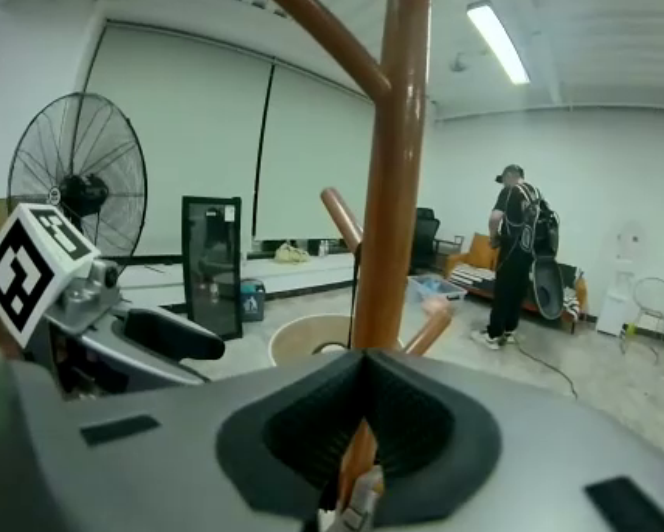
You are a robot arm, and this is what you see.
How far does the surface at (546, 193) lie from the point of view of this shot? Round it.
Approximately 2.1 metres.
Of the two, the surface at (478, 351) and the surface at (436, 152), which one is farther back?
The surface at (436, 152).
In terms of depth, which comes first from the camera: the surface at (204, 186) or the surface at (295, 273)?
The surface at (204, 186).
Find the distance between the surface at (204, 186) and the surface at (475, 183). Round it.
Approximately 3.5 metres.
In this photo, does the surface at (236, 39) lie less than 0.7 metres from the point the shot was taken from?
Nope.
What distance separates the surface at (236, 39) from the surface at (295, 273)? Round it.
Approximately 2.4 metres.
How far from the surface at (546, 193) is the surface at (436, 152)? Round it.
Approximately 1.9 metres.
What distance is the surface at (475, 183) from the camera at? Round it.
Approximately 2.9 metres.
